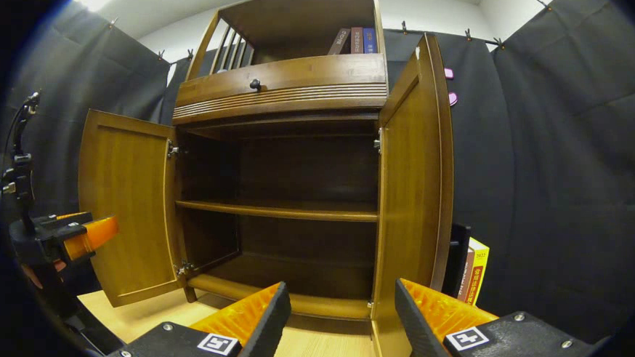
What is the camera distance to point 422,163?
0.202 m

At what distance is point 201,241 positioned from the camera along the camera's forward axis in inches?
27.76

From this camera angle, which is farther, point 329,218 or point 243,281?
point 243,281

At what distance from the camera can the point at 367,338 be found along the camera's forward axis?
0.462m

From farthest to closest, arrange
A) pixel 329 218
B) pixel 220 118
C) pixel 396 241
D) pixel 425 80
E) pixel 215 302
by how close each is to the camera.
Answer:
pixel 215 302
pixel 220 118
pixel 329 218
pixel 396 241
pixel 425 80

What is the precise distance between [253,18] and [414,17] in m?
0.980

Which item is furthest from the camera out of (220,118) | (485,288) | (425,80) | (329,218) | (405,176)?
(485,288)

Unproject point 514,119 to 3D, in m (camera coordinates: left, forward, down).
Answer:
(-0.948, 0.792, -0.325)

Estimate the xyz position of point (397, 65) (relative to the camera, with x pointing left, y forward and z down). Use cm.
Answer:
(-38.2, 96.5, -63.2)

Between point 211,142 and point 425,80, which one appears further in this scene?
point 211,142

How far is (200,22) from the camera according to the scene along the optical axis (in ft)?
4.350

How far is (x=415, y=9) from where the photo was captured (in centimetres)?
102.8

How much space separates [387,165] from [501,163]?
0.838 m

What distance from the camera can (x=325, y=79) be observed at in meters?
0.476

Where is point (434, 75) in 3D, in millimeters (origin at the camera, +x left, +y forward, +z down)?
(-96, 160, -98)

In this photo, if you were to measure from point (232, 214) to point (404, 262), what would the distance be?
30.78 inches

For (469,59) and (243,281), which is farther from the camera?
(469,59)

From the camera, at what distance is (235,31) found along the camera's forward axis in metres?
0.778

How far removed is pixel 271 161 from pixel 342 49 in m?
0.543

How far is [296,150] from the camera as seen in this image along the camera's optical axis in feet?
2.825

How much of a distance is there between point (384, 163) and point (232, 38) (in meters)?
0.885

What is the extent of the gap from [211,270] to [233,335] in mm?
770

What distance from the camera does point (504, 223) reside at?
0.804m
